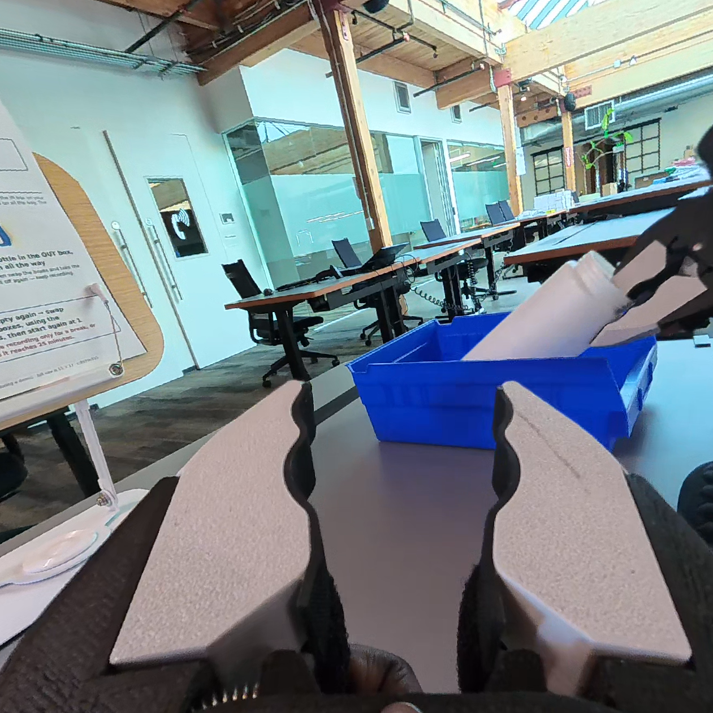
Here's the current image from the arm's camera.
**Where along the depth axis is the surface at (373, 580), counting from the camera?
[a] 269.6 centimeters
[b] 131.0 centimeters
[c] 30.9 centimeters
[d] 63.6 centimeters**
c

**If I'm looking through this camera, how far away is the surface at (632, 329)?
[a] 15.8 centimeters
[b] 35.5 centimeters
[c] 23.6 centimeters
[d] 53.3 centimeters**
b

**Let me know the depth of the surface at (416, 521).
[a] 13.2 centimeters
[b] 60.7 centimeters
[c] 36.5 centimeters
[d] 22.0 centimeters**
c

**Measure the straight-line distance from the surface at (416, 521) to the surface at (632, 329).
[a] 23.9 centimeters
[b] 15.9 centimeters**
a

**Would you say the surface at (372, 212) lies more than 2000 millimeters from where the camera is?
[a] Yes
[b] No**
a

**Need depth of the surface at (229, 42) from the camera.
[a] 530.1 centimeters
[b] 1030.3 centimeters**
a

